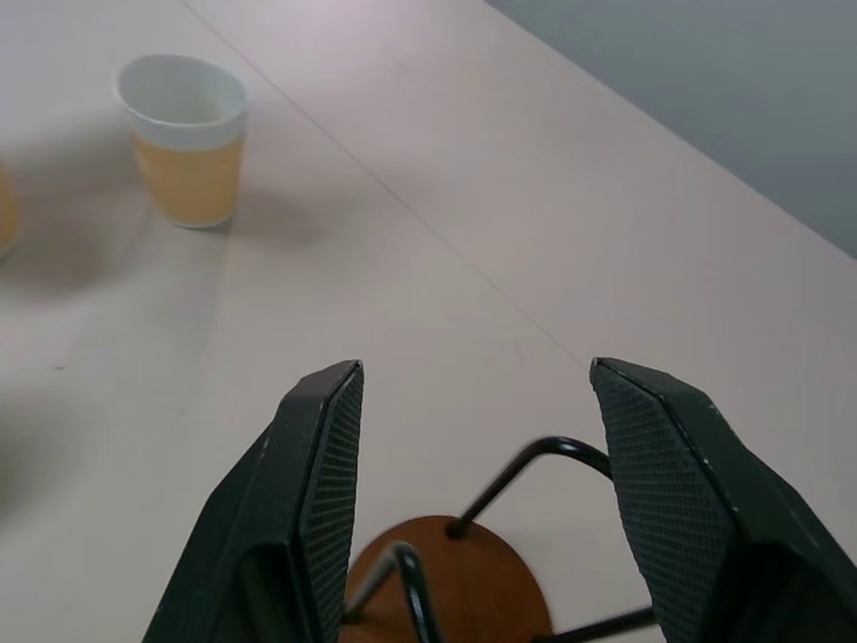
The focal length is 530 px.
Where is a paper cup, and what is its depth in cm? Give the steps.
Position in the image: (185, 103)
Opposite edges: (181, 56), (181, 225)
Apparent size = 225 − 56 = 169 px
Actual size ≈ 10.1 cm
Distance = focal length × actual size ÷ apparent size = 530 × 10.1 ÷ 169 = 31.7 cm
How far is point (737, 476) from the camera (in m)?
0.065
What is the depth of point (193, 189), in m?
0.314
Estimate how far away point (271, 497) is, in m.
0.064
